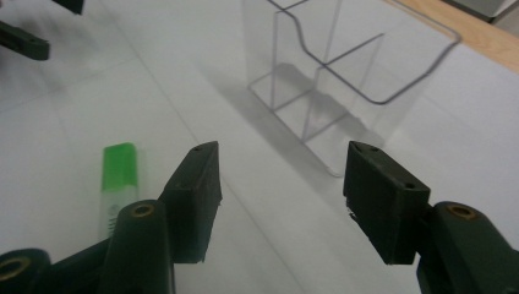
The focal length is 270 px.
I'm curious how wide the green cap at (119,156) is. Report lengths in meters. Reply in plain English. The physical width of the green cap at (119,156) comes out to 0.024 meters.
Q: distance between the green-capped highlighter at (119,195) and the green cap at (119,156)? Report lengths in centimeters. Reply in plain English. The vector from the green-capped highlighter at (119,195) to the green cap at (119,156) has a length of 3.3 centimeters.
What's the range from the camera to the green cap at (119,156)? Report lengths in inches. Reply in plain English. Along the camera's viewing axis, the green cap at (119,156) is 8.0 inches out.
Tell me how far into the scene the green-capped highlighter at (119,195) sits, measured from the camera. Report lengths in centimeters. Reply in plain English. Relative to the camera, the green-capped highlighter at (119,195) sits at a depth of 18.6 centimeters.
